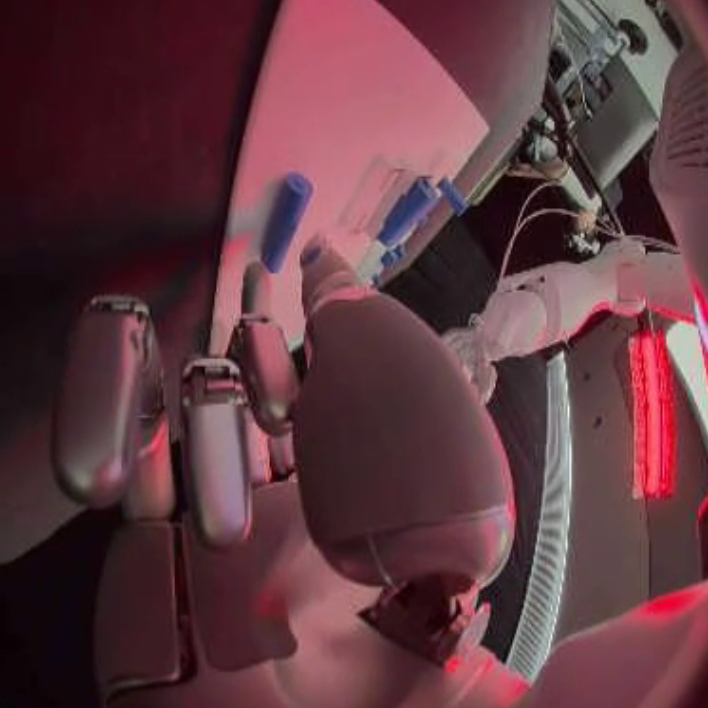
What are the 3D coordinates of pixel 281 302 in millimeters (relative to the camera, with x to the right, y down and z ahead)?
(-66, -38, 227)

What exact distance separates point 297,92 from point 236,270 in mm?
86

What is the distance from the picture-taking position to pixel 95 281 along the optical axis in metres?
0.06

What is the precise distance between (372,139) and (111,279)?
0.504 feet

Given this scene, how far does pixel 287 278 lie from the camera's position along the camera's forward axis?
0.650 ft

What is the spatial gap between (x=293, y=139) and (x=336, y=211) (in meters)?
0.08

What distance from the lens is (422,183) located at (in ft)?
0.61

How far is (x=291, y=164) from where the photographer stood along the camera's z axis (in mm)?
104

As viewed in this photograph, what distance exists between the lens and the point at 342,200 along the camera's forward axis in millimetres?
168

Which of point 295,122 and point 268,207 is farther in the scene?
point 268,207

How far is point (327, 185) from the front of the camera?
14.0 cm

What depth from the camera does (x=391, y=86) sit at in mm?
108

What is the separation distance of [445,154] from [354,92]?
194mm

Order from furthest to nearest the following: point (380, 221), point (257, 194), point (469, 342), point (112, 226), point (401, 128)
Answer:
point (469, 342)
point (380, 221)
point (401, 128)
point (257, 194)
point (112, 226)

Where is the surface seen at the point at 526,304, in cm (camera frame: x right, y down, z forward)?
(27.6, -5.6, 35.7)

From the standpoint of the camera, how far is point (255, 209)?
109 millimetres

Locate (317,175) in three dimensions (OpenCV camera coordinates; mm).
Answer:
(-18, -79, 126)

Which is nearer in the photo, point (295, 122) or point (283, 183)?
point (295, 122)

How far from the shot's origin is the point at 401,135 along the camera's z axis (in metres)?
0.15

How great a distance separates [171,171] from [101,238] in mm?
32

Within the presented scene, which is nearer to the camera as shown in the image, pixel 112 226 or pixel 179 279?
pixel 112 226

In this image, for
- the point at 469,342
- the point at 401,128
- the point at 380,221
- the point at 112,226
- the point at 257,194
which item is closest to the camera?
the point at 112,226
